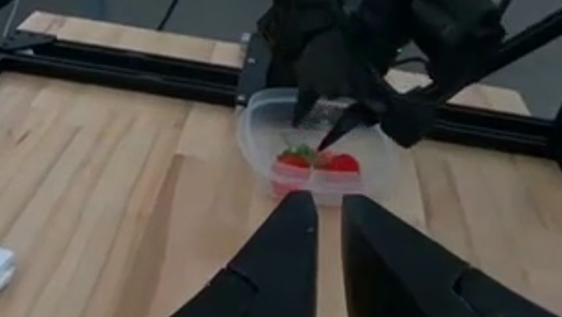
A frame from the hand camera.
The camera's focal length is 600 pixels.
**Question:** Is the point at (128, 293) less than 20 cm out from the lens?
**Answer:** No

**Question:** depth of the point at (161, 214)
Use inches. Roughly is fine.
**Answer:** 23 in

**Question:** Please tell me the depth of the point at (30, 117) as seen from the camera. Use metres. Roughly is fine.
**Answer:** 0.68 m

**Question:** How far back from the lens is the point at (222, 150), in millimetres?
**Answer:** 679 mm

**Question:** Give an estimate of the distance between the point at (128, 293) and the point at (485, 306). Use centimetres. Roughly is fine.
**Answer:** 47 cm

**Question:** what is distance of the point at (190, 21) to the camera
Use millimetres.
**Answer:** 2979 mm

